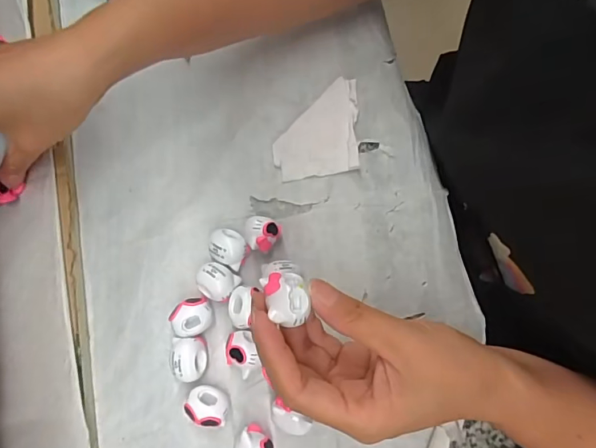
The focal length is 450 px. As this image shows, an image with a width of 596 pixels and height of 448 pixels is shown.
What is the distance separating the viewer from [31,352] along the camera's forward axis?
0.905ft

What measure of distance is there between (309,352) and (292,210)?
103 mm

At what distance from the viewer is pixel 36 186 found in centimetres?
29.7

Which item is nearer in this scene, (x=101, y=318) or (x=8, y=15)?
(x=101, y=318)

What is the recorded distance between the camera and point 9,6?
0.329m

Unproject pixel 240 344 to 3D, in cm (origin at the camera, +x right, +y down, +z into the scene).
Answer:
(-3.3, 7.0, 26.3)

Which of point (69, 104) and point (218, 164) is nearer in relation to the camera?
point (69, 104)

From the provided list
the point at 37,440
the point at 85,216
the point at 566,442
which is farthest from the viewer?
the point at 85,216

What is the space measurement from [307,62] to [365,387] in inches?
8.91

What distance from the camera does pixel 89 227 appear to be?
1.004ft

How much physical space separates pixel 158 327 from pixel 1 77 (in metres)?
0.164

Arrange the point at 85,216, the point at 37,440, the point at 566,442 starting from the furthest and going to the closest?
the point at 85,216, the point at 37,440, the point at 566,442

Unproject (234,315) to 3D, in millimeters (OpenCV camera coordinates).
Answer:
(-38, 55, 273)

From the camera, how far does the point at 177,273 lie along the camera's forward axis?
0.966ft

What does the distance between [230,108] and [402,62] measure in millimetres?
258

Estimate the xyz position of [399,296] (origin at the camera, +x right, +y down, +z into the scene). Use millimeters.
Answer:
(65, 46, 288)

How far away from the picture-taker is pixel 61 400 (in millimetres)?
267

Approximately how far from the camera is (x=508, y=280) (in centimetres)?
28.5

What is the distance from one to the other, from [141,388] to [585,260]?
26.2cm

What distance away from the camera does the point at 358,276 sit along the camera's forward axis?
0.957 feet

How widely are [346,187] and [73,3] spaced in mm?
261

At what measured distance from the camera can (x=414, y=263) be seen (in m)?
0.291

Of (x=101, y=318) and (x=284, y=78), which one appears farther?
(x=284, y=78)
